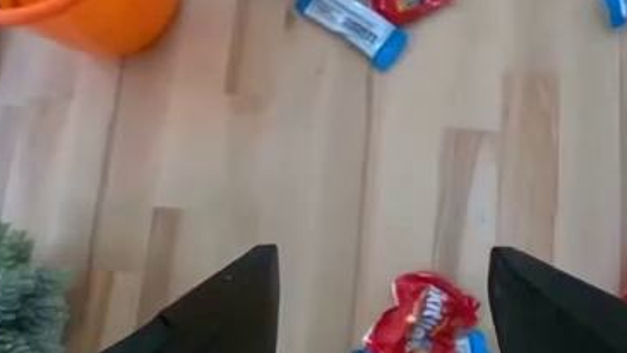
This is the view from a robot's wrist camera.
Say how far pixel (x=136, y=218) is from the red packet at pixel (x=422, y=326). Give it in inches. 9.3 inches.
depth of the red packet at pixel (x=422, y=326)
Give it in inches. 14.6 inches.
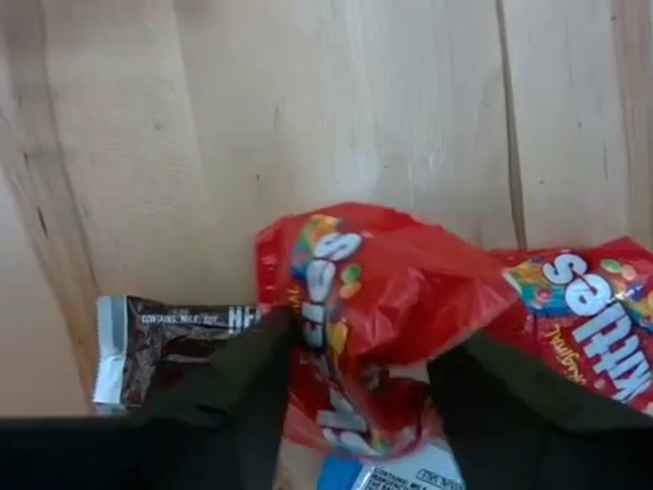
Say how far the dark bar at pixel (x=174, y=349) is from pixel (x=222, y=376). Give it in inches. 1.9 inches.
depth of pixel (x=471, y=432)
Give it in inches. 3.2 inches.
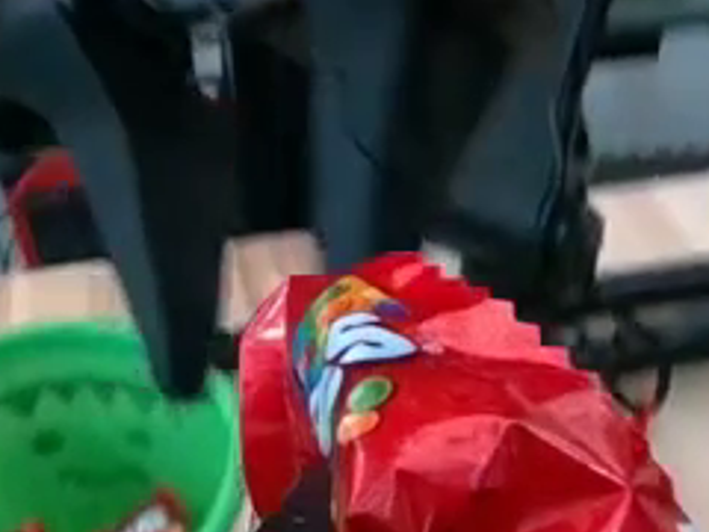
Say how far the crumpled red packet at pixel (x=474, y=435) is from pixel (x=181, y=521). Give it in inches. 15.2 inches.
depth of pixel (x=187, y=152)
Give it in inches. 7.7 inches.
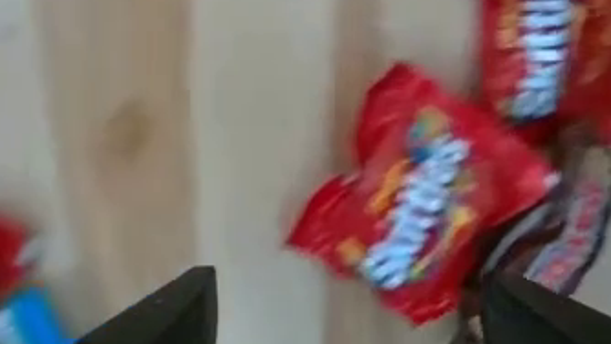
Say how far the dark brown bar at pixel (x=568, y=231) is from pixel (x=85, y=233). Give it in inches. 6.2 inches.
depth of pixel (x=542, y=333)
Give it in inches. 3.3 inches.
